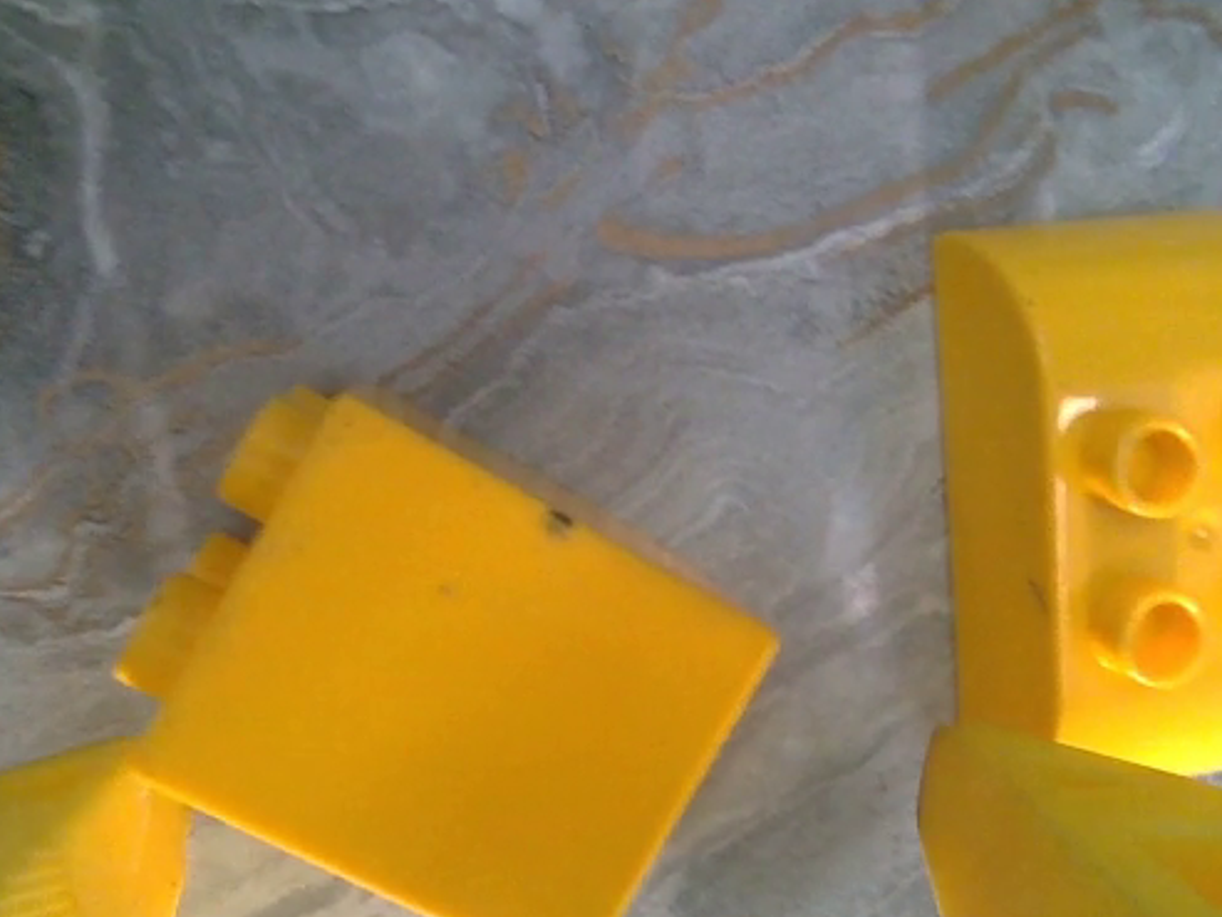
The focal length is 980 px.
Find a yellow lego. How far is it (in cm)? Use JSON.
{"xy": [437, 690], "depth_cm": 7.5}
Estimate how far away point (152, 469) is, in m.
0.10
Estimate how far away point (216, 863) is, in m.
0.10
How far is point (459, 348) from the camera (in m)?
0.10
